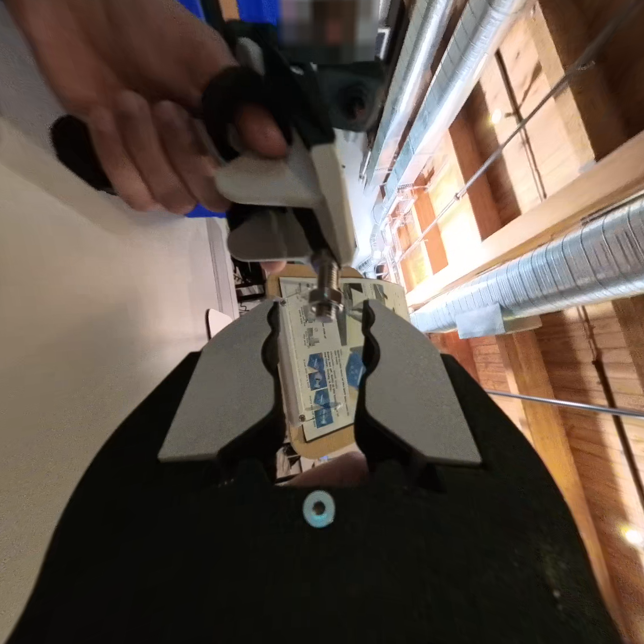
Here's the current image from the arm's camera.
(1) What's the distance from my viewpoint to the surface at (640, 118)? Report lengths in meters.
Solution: 1.879
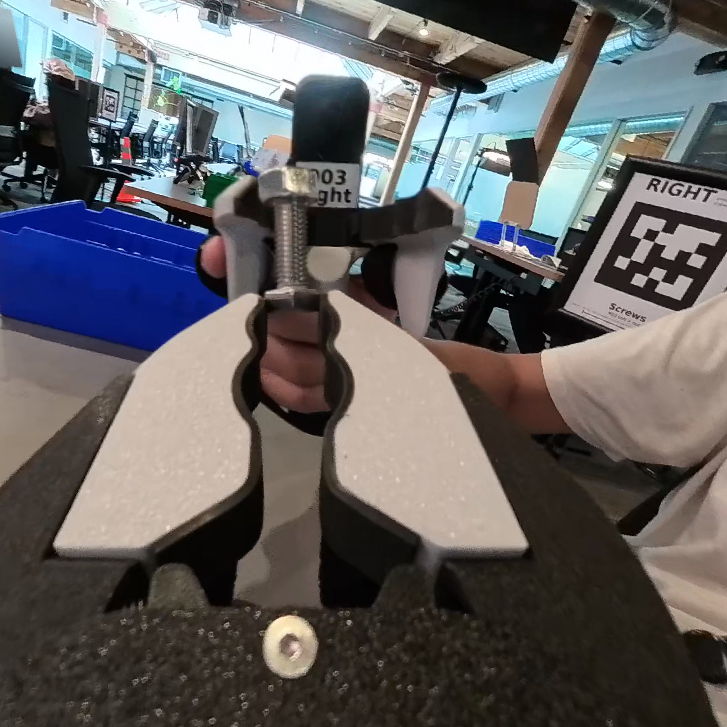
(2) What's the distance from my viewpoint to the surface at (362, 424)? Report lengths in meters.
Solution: 0.084
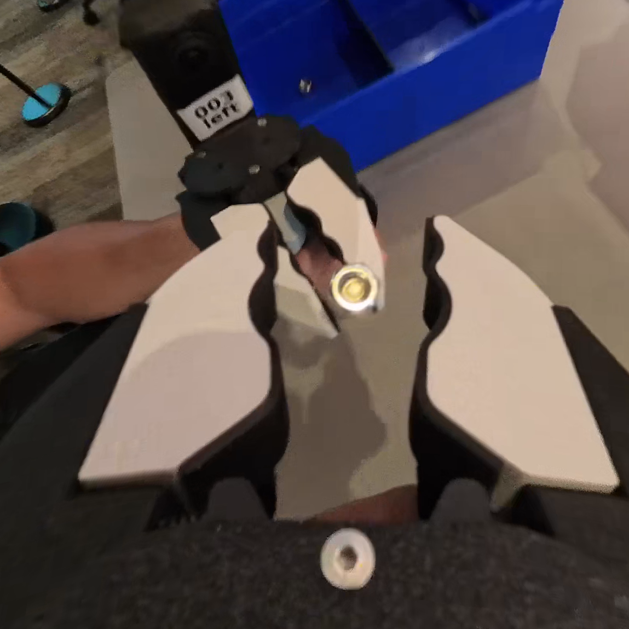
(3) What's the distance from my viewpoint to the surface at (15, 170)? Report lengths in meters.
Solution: 1.940
